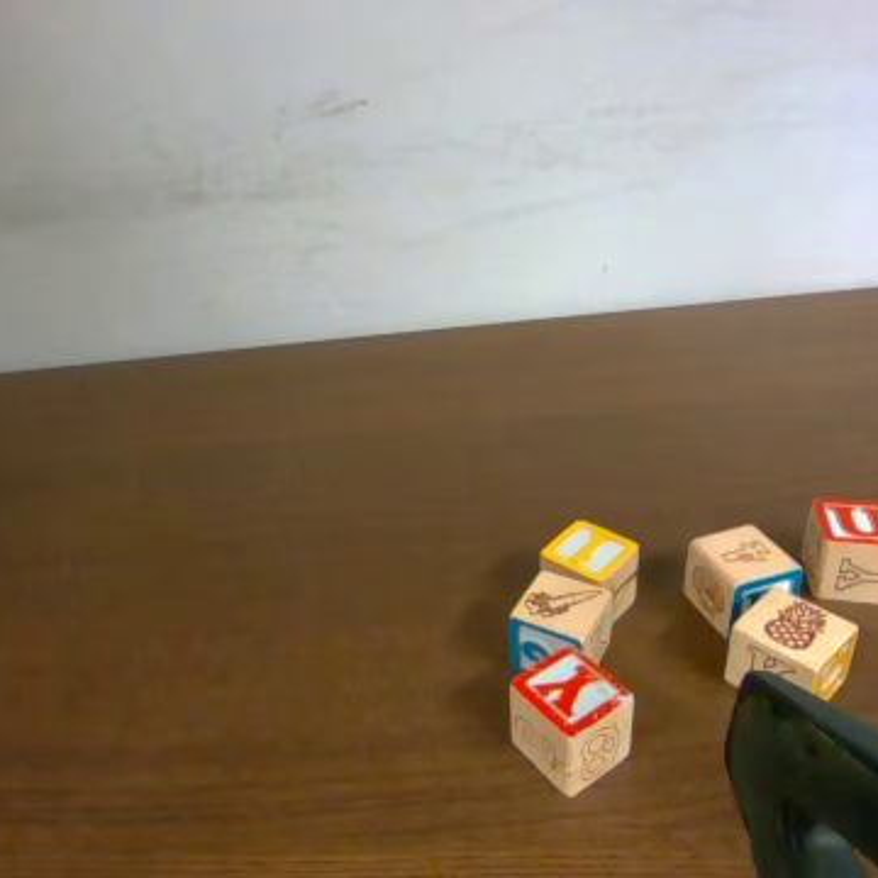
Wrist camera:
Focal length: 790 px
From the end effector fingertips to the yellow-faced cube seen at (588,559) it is 24.9 centimeters.
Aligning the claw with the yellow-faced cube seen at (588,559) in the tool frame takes 9.9 centimeters right and 11.4 centimeters down.
